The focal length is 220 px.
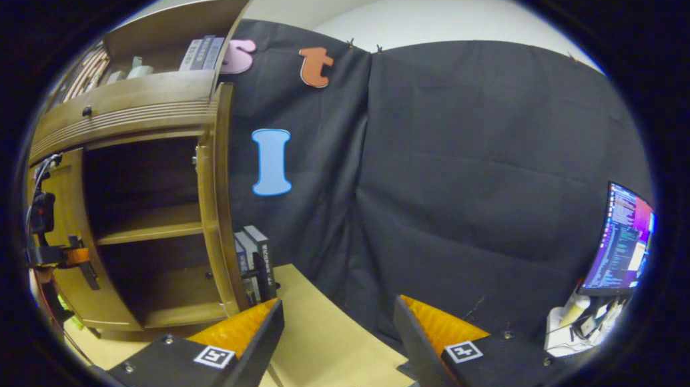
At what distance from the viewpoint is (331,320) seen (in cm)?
48.1

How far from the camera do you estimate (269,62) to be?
72.0 cm

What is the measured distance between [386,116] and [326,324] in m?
0.92

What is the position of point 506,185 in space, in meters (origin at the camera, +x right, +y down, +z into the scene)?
(0.522, -0.045, 0.551)

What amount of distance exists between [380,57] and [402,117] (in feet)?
1.48

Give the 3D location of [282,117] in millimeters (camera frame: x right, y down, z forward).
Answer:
(-242, -348, 783)

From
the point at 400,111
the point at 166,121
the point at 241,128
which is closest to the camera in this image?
the point at 166,121

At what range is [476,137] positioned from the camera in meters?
0.62

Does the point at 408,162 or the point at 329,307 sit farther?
the point at 408,162

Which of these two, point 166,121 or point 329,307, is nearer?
point 166,121

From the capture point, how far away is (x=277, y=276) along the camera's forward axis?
0.71 meters

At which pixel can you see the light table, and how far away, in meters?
(320, 350), 0.369 meters

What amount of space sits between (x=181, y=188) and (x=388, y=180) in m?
0.76

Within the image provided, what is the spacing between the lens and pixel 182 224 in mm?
353

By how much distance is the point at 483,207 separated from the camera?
0.61m

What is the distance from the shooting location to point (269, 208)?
2.575ft

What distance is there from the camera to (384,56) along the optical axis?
0.89 m

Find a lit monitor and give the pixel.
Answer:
(620, 242)

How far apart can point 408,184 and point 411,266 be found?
0.36 m
